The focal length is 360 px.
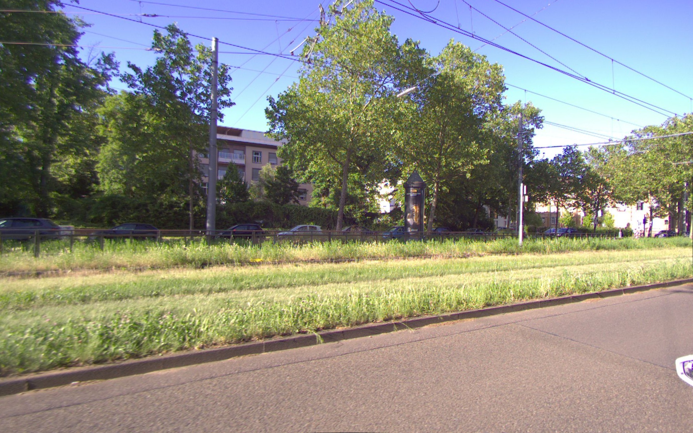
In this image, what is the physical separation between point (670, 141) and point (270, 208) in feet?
125

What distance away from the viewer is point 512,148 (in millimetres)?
36584

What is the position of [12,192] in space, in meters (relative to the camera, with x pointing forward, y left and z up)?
(30.03, 28.45, 2.16)

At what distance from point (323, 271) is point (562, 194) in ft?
125

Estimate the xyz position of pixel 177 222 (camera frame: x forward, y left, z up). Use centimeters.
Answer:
(3358, 1628, -28)

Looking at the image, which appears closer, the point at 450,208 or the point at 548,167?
the point at 548,167

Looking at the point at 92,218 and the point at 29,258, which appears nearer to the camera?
the point at 29,258

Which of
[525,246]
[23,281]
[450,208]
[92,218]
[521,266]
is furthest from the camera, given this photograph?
[450,208]

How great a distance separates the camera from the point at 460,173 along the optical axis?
104ft

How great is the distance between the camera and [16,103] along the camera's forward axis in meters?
17.5

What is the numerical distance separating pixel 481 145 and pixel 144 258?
26.0 meters

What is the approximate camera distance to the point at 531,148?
3724 cm

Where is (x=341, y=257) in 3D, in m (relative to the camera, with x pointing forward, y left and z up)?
(12.05, 0.26, -1.25)

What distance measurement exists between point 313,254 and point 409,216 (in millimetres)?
14846

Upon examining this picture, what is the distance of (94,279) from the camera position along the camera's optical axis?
7467 mm

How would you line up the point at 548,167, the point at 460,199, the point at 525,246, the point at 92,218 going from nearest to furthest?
the point at 525,246, the point at 92,218, the point at 548,167, the point at 460,199

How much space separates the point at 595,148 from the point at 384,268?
47.5 m

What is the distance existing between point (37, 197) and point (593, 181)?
2472 inches

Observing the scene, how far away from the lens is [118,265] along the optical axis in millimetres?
8987

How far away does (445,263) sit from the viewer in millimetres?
10638

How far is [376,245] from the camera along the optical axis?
13969mm

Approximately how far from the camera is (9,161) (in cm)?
3062

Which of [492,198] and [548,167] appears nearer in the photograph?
[548,167]
